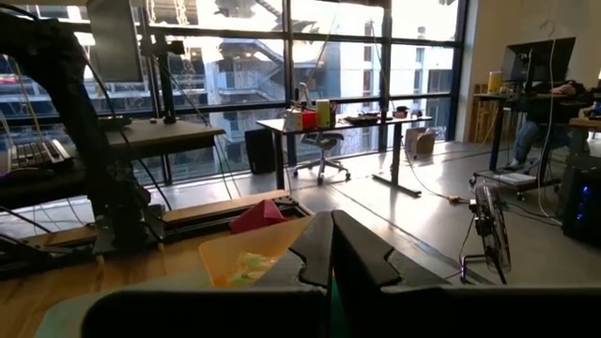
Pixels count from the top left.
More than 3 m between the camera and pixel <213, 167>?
yes

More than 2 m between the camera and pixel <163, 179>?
yes

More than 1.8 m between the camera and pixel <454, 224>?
yes

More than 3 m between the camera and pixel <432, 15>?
yes

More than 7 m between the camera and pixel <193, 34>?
no

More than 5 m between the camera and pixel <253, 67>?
no

